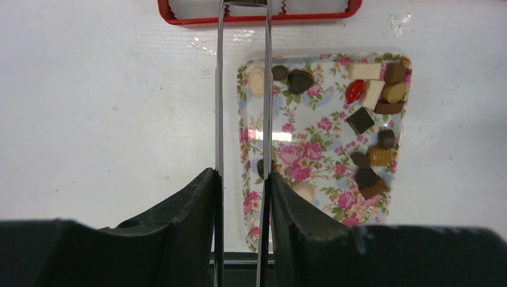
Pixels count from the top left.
Could the gripper sweep through the whole right half of the photo and hit the chocolate at (360, 121)?
1. yes 2. no
=> 1
After flipping this image so left swaps with right, is the chocolate at (360, 121) on the left or right?
1. left 2. right
=> 1
